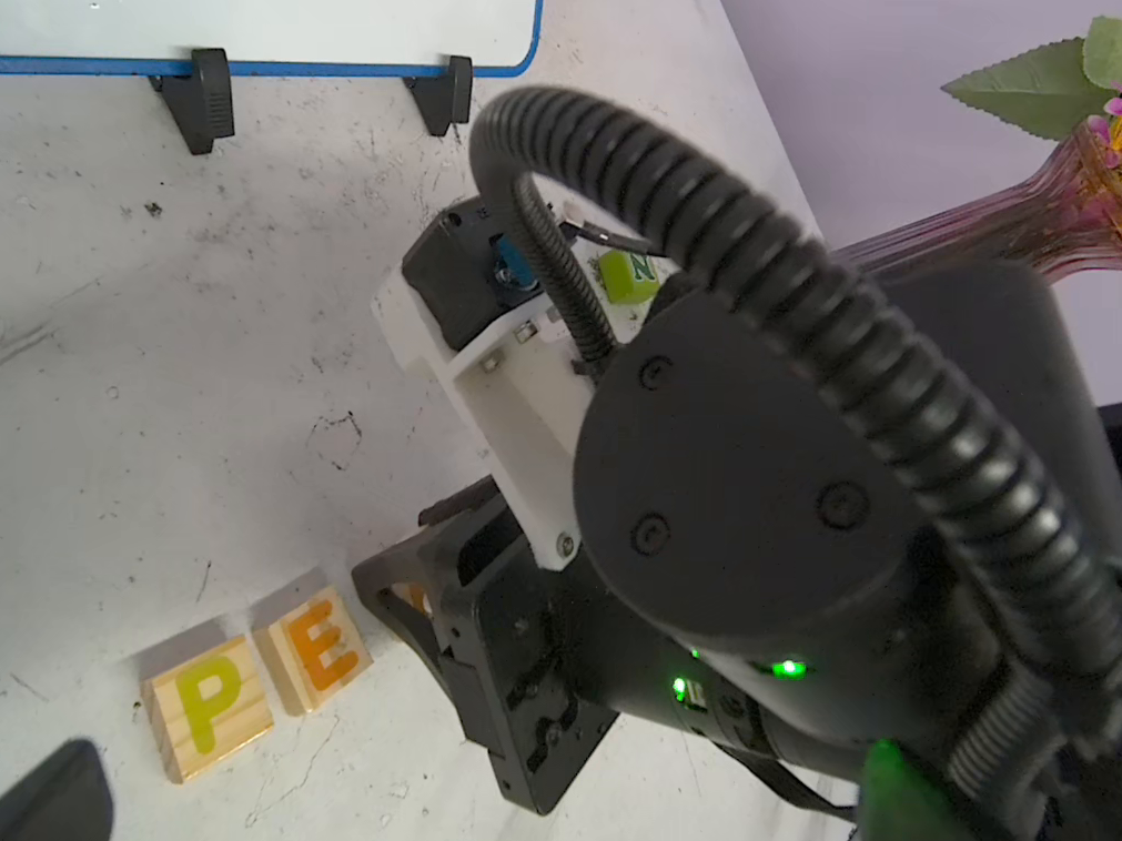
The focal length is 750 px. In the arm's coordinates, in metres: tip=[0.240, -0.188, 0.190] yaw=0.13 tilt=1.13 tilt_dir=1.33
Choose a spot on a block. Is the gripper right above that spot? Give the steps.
Block: at (204, 700)
Going straight down, the gripper lands at: (129, 811)
Gap right in the picture ≈ 0.012 m
Gap up in the picture ≈ 0.027 m
Picture right, in the arm's axes = (cos(yaw), sin(yaw)) = (cos(0.13), sin(0.13)) = (0.992, 0.130)
Picture up, in the arm's axes = (-sin(yaw), cos(yaw)) = (-0.130, 0.992)
Move = gap right × picture right + gap up × picture up = 0.012 × (0.992, 0.130) + 0.027 × (-0.130, 0.992) = (0.008, 0.028) m
New position = tip + move = (0.240, -0.188) + (0.008, 0.028) = (0.248, -0.160) m
Length of the move = √(0.008² + 0.028²) = 0.029 m
Lined up (within 0.02 m)? 0.029 ≥ 0.02, so no
